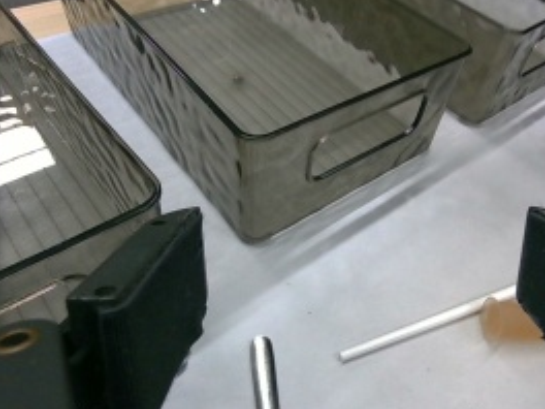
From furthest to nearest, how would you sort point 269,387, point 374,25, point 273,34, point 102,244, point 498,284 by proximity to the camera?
point 273,34, point 374,25, point 498,284, point 269,387, point 102,244

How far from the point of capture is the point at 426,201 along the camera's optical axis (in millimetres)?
267

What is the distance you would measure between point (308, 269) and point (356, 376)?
5.9cm

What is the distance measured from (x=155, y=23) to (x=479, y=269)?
12.39 inches

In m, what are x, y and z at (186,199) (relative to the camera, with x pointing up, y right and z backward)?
(0.003, -0.048, -0.262)

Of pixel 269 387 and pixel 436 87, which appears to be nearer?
pixel 269 387

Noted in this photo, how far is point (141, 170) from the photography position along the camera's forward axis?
0.567 ft

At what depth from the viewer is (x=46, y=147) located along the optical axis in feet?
0.92

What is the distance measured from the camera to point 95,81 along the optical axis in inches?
12.98

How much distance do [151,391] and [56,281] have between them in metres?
0.10

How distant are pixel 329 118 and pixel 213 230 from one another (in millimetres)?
92

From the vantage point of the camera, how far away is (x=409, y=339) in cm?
20.8

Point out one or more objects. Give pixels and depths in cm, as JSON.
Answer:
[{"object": "metal handle", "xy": [265, 393], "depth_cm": 19.2}]

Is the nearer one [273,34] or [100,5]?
[100,5]

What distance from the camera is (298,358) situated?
7.99 inches

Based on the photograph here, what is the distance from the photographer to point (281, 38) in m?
0.38

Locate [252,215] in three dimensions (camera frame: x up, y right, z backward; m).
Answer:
(-0.006, -0.009, -0.224)

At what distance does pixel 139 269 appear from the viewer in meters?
0.07
